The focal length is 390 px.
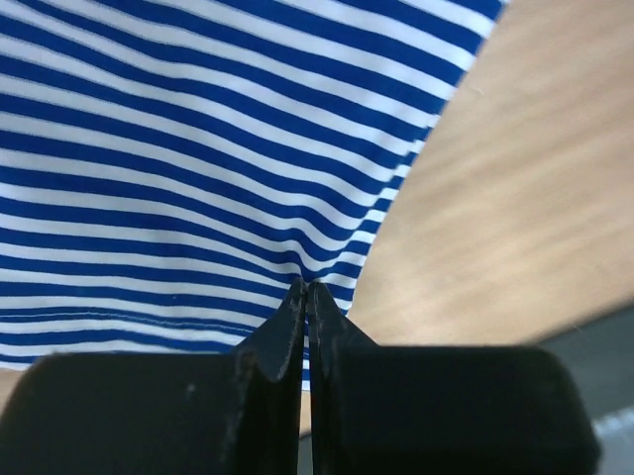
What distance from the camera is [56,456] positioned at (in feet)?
0.094

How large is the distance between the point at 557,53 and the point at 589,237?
89mm

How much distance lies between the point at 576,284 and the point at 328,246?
0.132 metres

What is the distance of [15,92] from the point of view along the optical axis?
110 mm

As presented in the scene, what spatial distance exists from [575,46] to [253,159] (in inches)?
4.50

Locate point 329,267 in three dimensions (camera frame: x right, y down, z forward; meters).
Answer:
(0.005, 0.011, 0.159)

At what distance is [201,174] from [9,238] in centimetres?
7.3

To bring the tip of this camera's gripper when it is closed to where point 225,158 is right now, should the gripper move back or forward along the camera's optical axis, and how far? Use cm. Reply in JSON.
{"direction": "back", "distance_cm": 2.0}

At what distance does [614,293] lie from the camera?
0.199 metres

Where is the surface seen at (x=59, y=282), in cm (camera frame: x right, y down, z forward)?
(-10.0, 1.7, 15.0)

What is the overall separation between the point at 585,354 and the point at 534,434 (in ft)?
0.786

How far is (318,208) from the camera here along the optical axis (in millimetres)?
144

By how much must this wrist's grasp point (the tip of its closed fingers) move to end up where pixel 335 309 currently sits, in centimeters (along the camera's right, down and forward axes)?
(0.8, 0.1, -3.9)

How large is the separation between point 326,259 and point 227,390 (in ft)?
0.408

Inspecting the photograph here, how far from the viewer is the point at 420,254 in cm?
16.9

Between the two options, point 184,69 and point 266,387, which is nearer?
point 266,387

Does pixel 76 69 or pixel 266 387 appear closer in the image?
pixel 266 387

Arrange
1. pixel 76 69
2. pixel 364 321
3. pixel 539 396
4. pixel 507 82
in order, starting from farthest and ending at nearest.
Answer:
pixel 364 321, pixel 507 82, pixel 76 69, pixel 539 396

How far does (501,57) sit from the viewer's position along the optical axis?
12.8 centimetres

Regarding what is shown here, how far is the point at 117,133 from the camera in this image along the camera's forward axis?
0.121m

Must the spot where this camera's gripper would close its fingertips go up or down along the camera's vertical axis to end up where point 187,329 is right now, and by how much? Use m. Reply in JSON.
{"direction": "down", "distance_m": 0.021}

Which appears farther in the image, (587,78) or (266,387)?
(587,78)

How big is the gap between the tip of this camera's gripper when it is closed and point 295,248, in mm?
16

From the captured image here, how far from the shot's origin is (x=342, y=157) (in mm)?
134

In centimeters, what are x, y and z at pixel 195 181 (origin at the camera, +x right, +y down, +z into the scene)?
(-4.2, -2.0, 13.4)

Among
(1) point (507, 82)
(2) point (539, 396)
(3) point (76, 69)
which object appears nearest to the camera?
(2) point (539, 396)

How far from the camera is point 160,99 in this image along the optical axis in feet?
0.383
